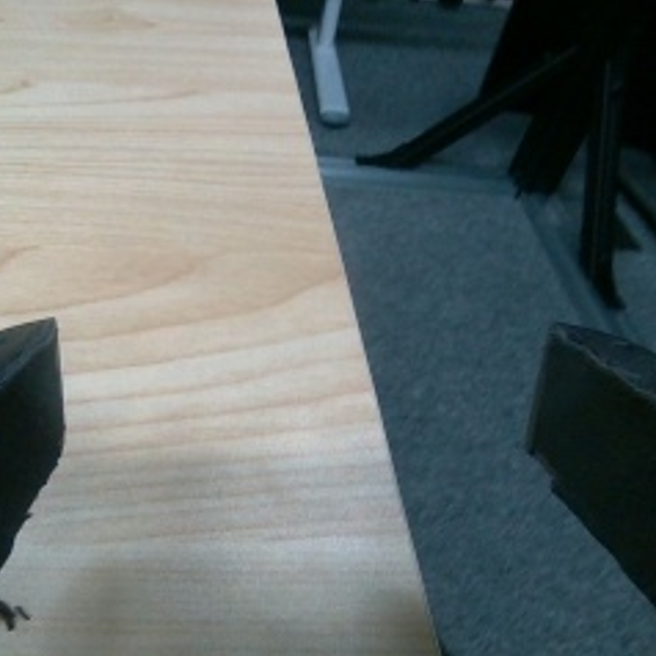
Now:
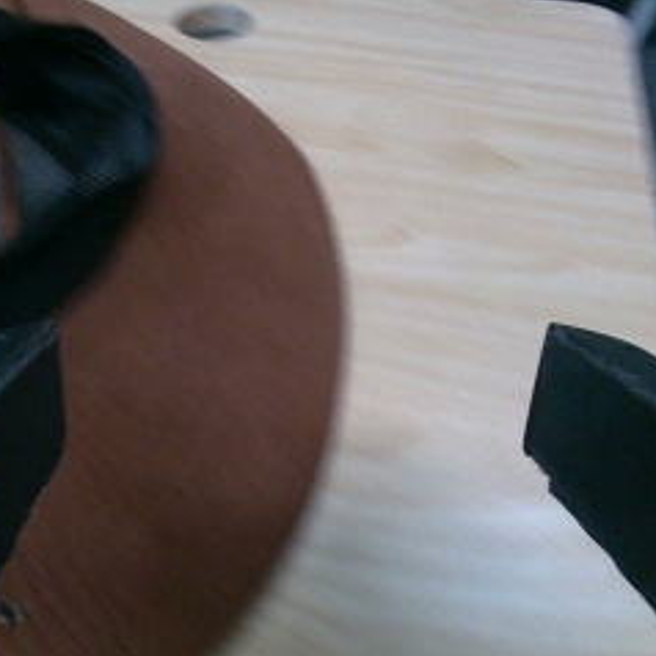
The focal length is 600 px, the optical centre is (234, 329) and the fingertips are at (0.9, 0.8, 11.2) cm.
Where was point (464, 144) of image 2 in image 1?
[97, 12]
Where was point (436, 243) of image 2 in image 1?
[62, 88]
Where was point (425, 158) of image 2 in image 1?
[53, 24]
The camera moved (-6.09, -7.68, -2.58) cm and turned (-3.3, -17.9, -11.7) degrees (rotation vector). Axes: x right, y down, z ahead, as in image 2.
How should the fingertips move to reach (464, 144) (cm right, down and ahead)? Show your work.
Match in image 1: (97, 12)
Lens distortion: small
With the camera's turn undone = (97, 12) rotated by (3.3, 17.9, 11.7) degrees = (357, -34)
Shift in y = -34 − 144 = -178 px
Pixels from centre = -34 − 329 = -363 px
Depth = (focal length × move down − pixels from centre × move ahead) ÷ shift = (600 × (-7.68) − (-363) × (-2.58)) ÷ (-178) = (-4608 − 936.54) ÷ (-178) = -5544.54 ÷ (-178) = 31.1 cm
Right of the camera = (x − centre x) × depth ÷ focal length = (464 − 234) × 31.1 ÷ 600 = 11.9 cm
Down from the camera = (y − centre y) × depth ÷ focal length = (144 − 329) × 31.1 ÷ 600 = -9.6 cm
From the fingertips = (right, down, depth) − fingertips = (11.9, -9.6, 31.1) − (0.9, 0.8, 11.2) = (11.0, -10.4, 19.9) cm
Between the fingers? no
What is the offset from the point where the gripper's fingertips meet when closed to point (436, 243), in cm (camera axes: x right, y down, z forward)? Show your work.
Match in image 1: (62, 88)
Lens distortion: small
With the camera's turn undone = (62, 88) rotated by (3.3, 17.9, 11.7) degrees = (306, 43)
Shift in y = 43 − 243 = -200 px
Pixels from centre = 43 − 329 = -286 px
Depth = (focal length × move down − pixels from centre × move ahead) ÷ shift = (600 × (-7.68) − (-286) × (-2.58)) ÷ (-200) = (-4608 − 737.88) ÷ (-200) = -5345.88 ÷ (-200) = 26.7 cm
Right of the camera = (x − centre x) × depth ÷ focal length = (436 − 234) × 26.7 ÷ 600 = 9.0 cm
Down from the camera = (y − centre y) × depth ÷ focal length = (243 − 329) × 26.7 ÷ 600 = -3.8 cm
From the fingertips = (right, down, depth) − fingertips = (9.0, -3.8, 26.7) − (0.9, 0.8, 11.2) = (8.1, -4.6, 15.5) cm
Between the fingers? no
